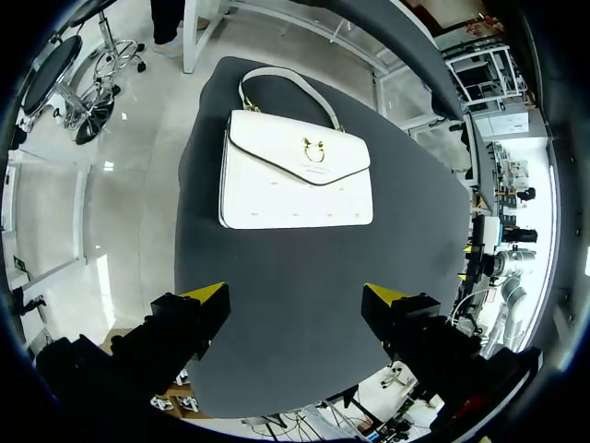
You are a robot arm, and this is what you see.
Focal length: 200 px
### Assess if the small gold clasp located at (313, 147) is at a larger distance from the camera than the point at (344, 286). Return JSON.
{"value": false}

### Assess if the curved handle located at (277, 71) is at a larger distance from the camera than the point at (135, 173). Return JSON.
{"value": false}

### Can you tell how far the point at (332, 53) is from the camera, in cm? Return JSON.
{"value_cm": 125.7}

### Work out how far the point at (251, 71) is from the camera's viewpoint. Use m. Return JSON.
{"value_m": 0.221}

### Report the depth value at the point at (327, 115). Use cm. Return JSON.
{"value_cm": 30.3}

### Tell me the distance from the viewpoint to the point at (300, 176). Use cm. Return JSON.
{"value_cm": 20.9}

